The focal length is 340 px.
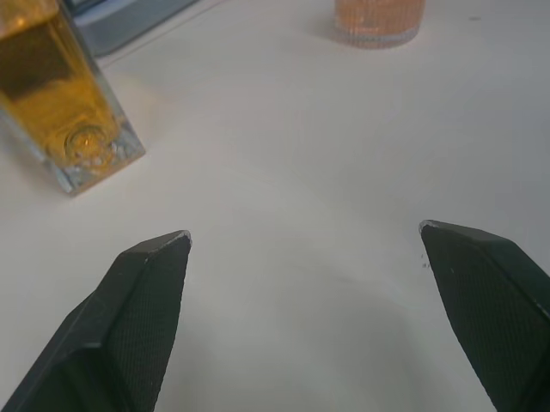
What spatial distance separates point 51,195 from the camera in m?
0.203

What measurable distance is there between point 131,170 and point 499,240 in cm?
19.3

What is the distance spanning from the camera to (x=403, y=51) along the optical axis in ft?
0.828

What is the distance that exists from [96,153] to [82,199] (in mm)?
29

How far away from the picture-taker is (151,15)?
318 millimetres

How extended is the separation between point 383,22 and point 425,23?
0.053 meters

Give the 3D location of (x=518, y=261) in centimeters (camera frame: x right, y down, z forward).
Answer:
(5.0, 1.1, 6.8)

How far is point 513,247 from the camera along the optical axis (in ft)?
0.235

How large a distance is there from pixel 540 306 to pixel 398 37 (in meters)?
0.253

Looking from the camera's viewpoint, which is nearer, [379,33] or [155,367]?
[155,367]

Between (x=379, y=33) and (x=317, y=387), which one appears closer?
(x=317, y=387)

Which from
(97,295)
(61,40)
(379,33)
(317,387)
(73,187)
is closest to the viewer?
(97,295)

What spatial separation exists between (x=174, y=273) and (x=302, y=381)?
0.057m

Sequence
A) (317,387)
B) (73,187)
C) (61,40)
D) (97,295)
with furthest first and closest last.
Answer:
1. (73,187)
2. (61,40)
3. (317,387)
4. (97,295)

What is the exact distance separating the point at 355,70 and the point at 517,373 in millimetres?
223

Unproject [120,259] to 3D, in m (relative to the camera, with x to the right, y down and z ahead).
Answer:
(-0.033, 0.012, 0.074)

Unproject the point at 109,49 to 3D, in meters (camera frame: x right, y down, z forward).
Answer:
(-0.144, -0.140, 0.300)

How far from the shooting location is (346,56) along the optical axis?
0.847 ft

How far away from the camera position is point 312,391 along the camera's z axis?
0.105 meters

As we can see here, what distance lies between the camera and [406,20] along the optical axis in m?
0.250

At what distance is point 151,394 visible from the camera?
0.070m

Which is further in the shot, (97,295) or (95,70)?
(95,70)

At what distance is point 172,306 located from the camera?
0.084m
